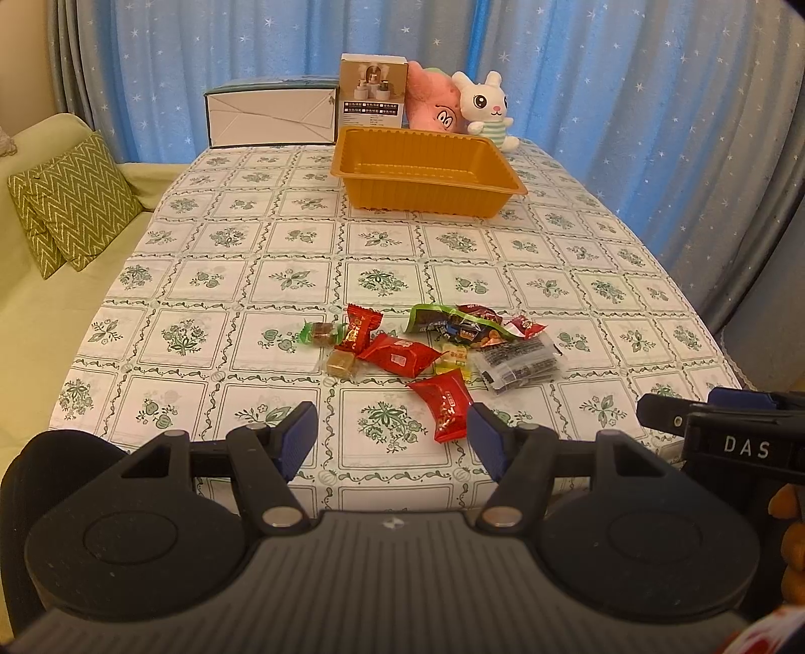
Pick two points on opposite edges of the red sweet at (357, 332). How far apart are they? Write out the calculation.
True size: about 4.3 cm
Edge pixels: (352, 352), (365, 308)
Size in pixels = sqrt((365 - 352)^2 + (352 - 308)^2) = 46 px
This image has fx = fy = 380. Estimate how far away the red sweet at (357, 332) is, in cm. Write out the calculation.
Depth = focal length * true size / size in pixels = 380 * 4.3 / 46 = 35.5 cm
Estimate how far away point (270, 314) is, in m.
0.366
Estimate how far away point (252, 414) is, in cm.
28.6
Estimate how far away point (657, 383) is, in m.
0.341
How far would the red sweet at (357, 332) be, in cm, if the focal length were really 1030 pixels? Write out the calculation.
Depth = focal length * true size / size in pixels = 1030 * 4.3 / 46 = 96.3 cm
